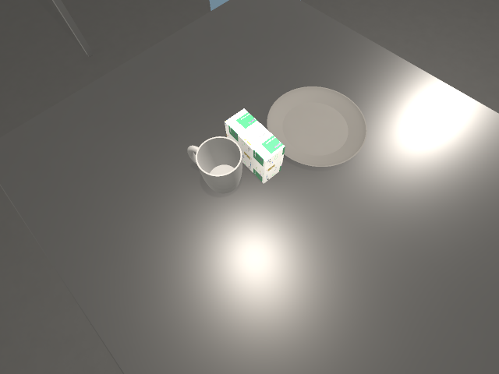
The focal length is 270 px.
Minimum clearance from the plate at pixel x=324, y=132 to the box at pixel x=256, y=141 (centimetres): 2
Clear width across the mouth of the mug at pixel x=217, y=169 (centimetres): 7
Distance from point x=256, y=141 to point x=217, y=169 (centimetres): 10
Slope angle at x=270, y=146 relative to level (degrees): 0
